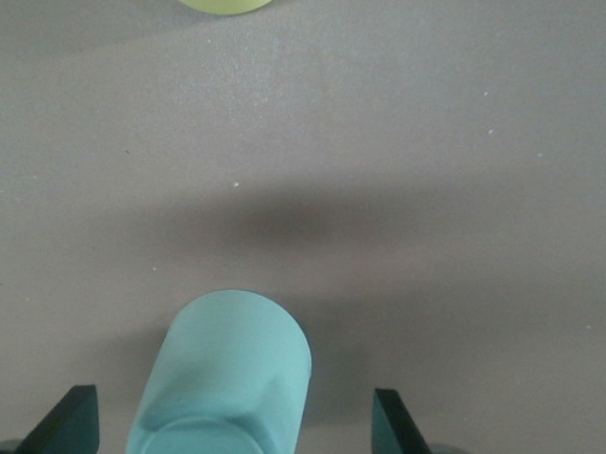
The light blue cup sideways from the fingers: how far? Use a full sentence.
Taken left-right from the claw, the light blue cup is located 0.8 centimeters to the left.
